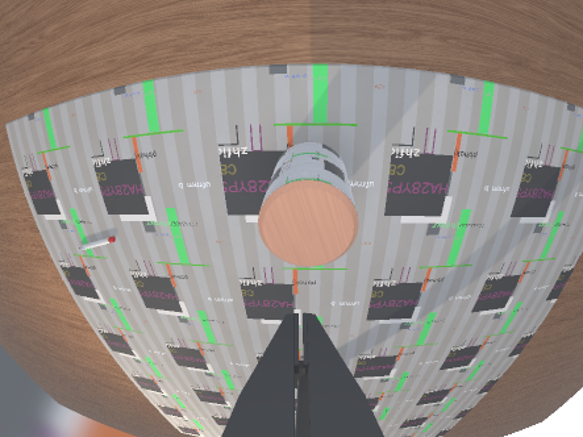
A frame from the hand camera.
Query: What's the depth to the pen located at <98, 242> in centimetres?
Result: 36.8 centimetres
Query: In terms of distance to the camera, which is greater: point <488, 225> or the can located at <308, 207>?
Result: point <488, 225>
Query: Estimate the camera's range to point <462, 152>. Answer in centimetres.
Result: 27.4 centimetres
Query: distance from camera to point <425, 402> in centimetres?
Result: 56.7 centimetres
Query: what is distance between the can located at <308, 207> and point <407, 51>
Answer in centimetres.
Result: 84.3 centimetres
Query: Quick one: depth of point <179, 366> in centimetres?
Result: 53.2 centimetres
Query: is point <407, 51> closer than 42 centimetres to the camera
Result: no
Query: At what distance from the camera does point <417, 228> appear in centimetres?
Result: 32.6 centimetres
